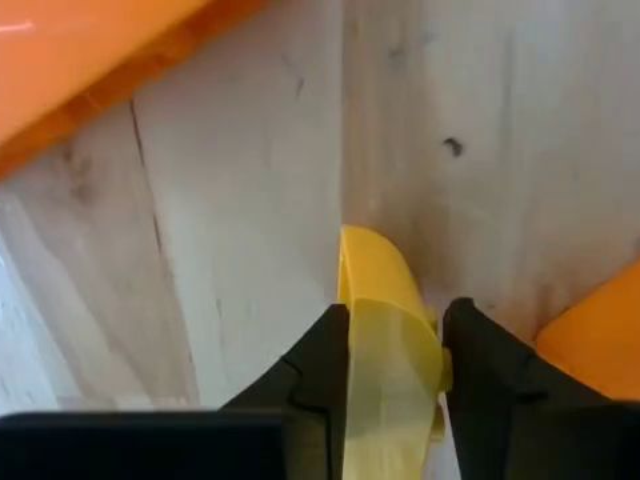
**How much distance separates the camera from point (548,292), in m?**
0.116 meters

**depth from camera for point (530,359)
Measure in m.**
0.071 meters

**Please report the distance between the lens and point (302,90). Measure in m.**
0.096 meters

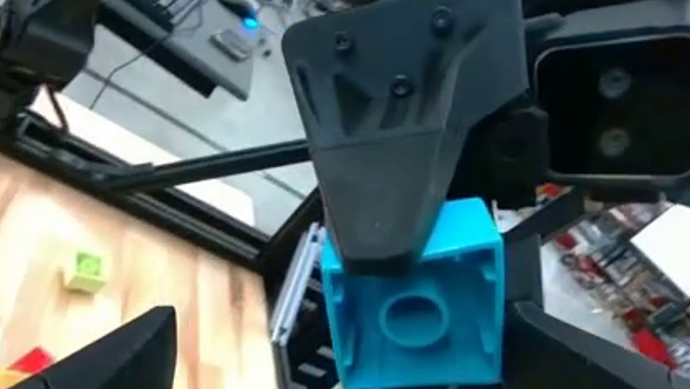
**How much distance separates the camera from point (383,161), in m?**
0.106 meters

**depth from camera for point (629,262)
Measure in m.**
4.146 meters

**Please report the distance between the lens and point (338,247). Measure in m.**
0.092 meters

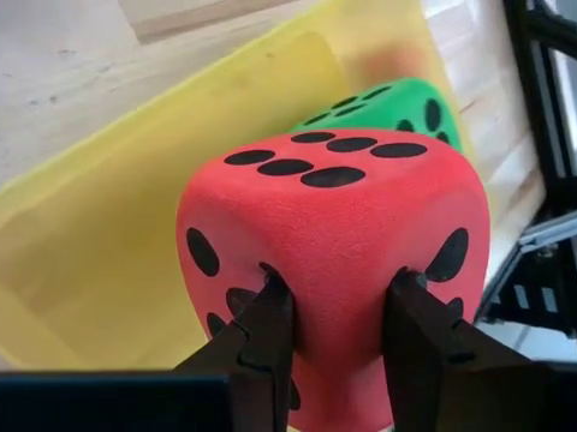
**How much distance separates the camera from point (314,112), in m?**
0.262 meters

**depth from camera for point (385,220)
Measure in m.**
0.089 meters

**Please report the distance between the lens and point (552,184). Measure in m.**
0.512 meters

